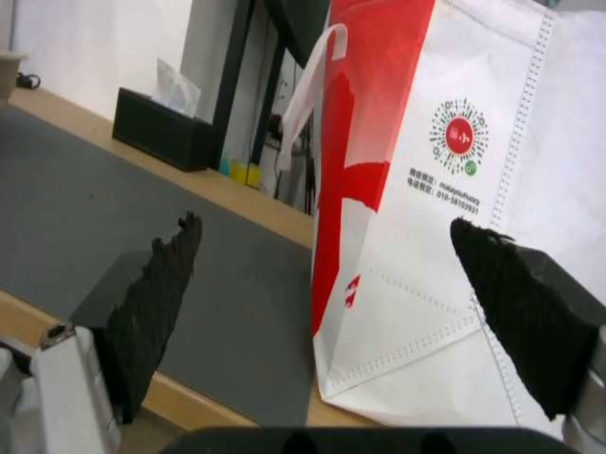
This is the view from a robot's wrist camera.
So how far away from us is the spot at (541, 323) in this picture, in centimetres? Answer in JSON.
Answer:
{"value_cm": 8.5}
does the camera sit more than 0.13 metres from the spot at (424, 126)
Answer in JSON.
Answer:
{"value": true}
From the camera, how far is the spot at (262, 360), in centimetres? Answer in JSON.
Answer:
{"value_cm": 28.4}
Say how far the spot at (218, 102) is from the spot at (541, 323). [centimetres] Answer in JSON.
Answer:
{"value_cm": 105.3}
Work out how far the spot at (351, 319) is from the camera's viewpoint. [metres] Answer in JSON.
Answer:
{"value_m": 0.261}
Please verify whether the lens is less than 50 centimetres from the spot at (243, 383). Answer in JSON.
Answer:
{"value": true}
